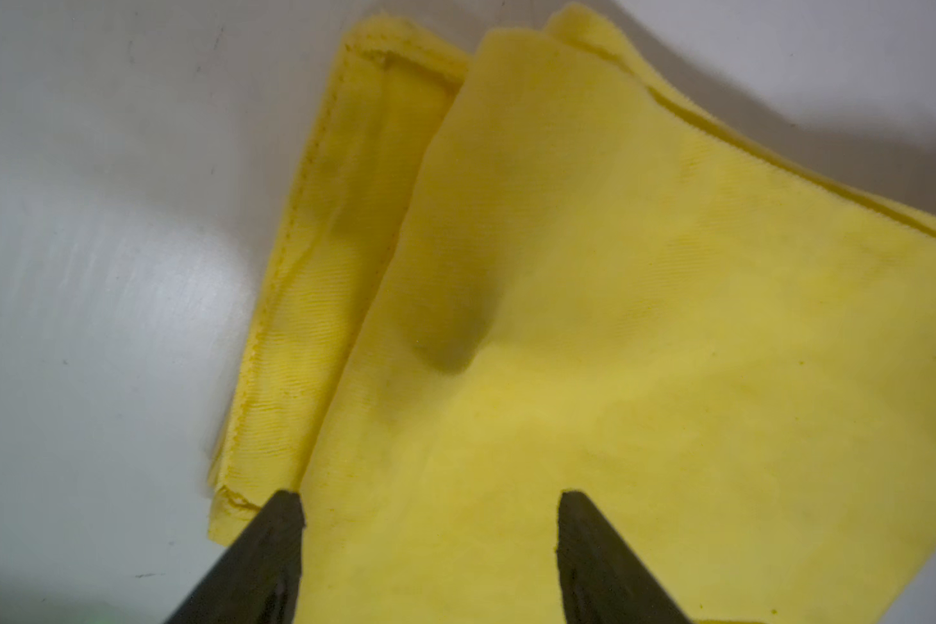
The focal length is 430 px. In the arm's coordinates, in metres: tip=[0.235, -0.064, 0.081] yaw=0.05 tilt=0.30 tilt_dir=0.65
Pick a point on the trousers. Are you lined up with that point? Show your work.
Trousers: pixel (616, 320)
Where the gripper would land: (397, 399)
Error right in the image ≈ 0.072 m
Error up in the image ≈ 0.020 m
Image right, in the arm's axes = (cos(yaw), sin(yaw)) = (cos(0.05), sin(0.05)) = (0.999, 0.050)
Image up, in the arm's axes = (-sin(yaw), cos(yaw)) = (-0.050, 0.999)
Move = error right · image right + error up · image up = 0.072 · (0.999, 0.050) + 0.020 · (-0.050, 0.999) = (0.071, 0.024) m
New position = tip + move = (0.235, -0.064) + (0.071, 0.024) = (0.306, -0.040) m
Length of the move = √(0.071² + 0.024²) = 0.075 m
Lined up (within 0.02 m)? 0.075 ≥ 0.02, so no
